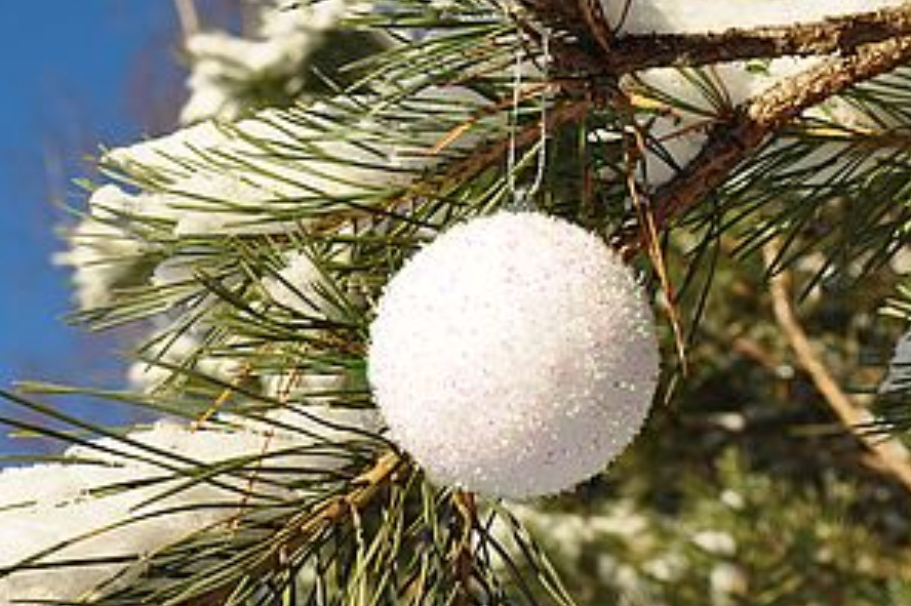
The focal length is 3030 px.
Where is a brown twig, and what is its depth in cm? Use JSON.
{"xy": [746, 41], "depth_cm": 80.0}
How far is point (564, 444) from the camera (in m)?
0.697
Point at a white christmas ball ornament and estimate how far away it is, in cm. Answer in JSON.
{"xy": [515, 355], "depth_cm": 68.9}
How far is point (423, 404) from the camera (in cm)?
69.2
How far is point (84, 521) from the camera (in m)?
0.741
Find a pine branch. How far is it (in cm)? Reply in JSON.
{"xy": [777, 118], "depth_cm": 80.7}
